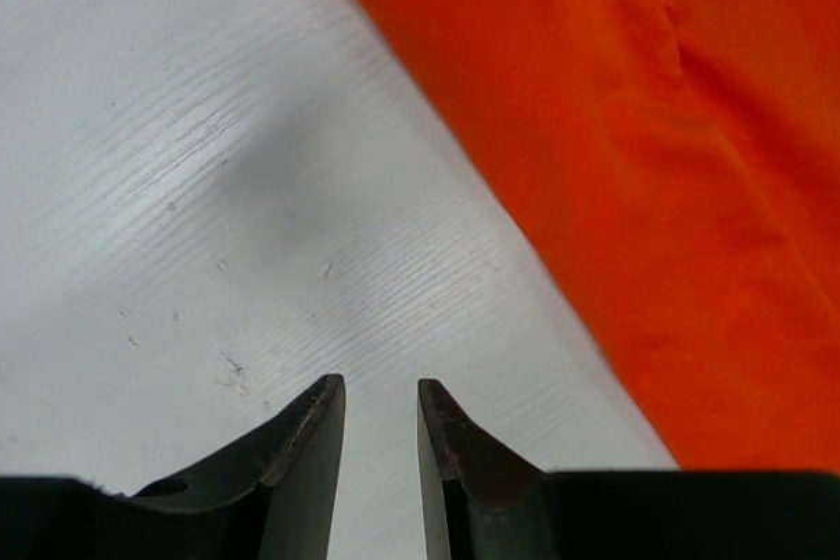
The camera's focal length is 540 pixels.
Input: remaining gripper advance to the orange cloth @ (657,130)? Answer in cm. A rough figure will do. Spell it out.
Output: twelve centimetres
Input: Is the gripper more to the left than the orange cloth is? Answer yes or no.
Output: yes
